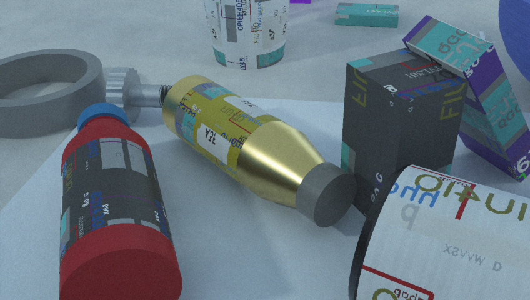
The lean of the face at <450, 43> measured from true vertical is 54°.
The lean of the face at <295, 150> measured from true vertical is 72°.
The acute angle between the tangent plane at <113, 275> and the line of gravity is 0°.
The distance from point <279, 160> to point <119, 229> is 8.9 cm.
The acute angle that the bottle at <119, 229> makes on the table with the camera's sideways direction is 72°.
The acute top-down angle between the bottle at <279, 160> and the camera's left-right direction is 50°.
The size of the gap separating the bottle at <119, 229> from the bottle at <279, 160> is 2.1 cm.
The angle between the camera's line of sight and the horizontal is 34°.
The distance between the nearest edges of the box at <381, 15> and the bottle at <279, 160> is 21.0 cm.
